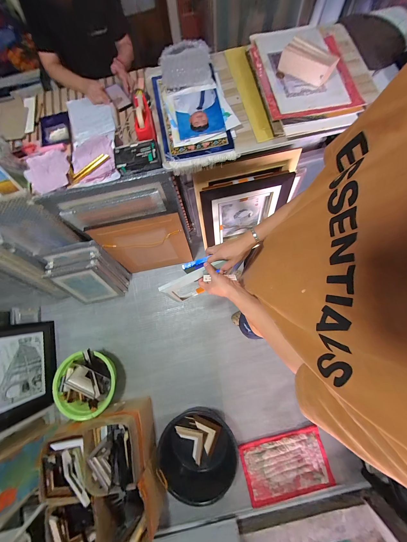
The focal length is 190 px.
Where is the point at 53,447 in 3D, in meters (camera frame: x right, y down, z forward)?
(-0.821, 0.963, 1.043)

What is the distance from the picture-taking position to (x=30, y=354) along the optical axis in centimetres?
129.8

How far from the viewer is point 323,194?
0.288 m

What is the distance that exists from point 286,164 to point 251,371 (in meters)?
1.303

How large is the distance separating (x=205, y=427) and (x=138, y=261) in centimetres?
117.8

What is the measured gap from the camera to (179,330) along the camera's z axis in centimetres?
139.4

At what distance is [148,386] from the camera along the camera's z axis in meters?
1.319

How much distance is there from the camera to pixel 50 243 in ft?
3.496

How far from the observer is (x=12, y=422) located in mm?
1142

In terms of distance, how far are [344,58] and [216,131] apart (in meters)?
0.743

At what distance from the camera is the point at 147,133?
78.9 cm

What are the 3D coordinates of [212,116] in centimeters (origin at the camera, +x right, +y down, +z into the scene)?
(4.0, -67.8, 83.7)

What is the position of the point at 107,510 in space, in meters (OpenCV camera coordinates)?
(-0.513, 1.277, 1.016)

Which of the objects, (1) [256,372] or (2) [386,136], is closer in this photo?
(2) [386,136]

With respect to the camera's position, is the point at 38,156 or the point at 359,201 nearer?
the point at 359,201

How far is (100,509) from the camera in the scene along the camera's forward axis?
101.5cm

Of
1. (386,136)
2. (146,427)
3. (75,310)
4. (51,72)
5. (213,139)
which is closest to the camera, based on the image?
(386,136)

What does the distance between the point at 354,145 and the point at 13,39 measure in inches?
83.89

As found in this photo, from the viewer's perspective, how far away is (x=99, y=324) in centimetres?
143.7

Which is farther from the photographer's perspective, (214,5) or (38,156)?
(214,5)

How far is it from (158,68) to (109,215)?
0.742m

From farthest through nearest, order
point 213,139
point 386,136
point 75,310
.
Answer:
1. point 75,310
2. point 213,139
3. point 386,136

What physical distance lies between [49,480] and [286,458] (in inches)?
53.34
